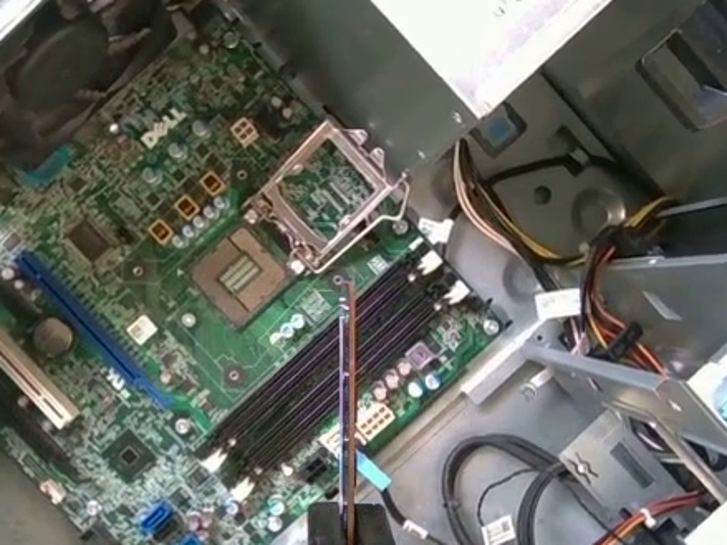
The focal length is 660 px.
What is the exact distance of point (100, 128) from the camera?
1.111 feet

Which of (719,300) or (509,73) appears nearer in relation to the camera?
(509,73)

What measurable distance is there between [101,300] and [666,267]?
0.268m

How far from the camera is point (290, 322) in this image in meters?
0.343

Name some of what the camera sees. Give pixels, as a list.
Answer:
- ram [346,400]

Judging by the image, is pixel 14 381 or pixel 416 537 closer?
pixel 14 381

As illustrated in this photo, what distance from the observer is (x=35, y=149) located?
0.272 metres

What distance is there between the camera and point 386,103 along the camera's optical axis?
270mm

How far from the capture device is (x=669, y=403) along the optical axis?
0.245 metres

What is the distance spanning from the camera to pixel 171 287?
1.114 ft

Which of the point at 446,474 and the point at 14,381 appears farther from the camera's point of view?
the point at 446,474

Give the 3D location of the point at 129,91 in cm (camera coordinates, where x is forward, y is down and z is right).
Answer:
(34.1, -9.5, -12.3)

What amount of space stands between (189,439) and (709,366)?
244mm

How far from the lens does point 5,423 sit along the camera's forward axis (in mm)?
328

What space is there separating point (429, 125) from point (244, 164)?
128mm

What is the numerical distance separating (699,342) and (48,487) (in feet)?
1.075

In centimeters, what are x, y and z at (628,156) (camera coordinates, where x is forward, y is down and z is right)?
(36.0, -6.0, 13.7)

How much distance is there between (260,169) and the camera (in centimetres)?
34.6
